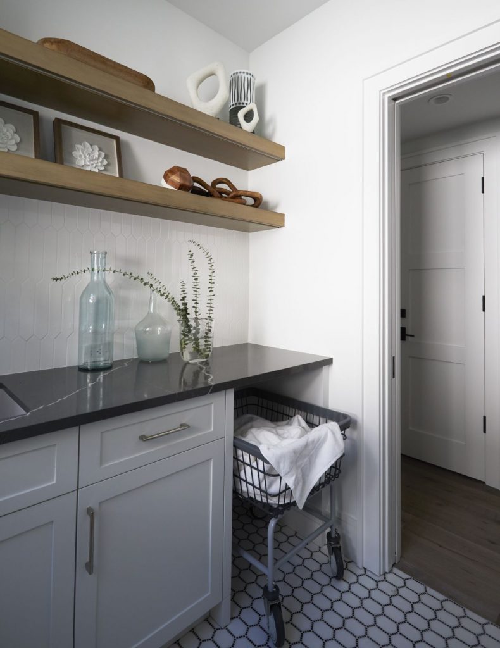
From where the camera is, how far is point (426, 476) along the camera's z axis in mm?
2541

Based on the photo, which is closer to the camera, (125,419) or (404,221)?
(125,419)

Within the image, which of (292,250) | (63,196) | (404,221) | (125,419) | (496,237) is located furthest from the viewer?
(404,221)

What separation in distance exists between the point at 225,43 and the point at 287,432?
2.06 metres

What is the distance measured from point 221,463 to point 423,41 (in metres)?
1.75

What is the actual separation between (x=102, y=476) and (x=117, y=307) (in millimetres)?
817

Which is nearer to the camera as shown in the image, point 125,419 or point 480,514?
point 125,419

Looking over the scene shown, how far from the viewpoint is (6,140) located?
1.27 m

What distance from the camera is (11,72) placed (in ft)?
3.93

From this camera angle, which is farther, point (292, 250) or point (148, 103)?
point (292, 250)

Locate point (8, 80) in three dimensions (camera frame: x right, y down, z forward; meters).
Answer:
(-0.79, -0.80, 1.24)

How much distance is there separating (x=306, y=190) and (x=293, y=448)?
1.26m

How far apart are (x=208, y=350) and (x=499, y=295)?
6.21 ft

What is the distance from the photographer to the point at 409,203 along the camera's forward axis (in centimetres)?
279

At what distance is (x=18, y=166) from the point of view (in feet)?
3.74

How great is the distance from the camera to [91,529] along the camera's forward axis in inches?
39.2

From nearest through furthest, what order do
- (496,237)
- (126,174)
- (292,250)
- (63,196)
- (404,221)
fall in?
(63,196)
(126,174)
(292,250)
(496,237)
(404,221)

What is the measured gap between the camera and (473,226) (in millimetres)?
2463

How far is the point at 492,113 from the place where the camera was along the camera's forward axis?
2330 millimetres

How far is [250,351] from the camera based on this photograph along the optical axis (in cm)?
194

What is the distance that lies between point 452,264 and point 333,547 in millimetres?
1958

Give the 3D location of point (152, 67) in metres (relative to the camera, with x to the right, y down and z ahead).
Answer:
(-0.45, -1.19, 1.75)

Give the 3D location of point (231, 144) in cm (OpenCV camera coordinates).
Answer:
(-9, -85, 179)
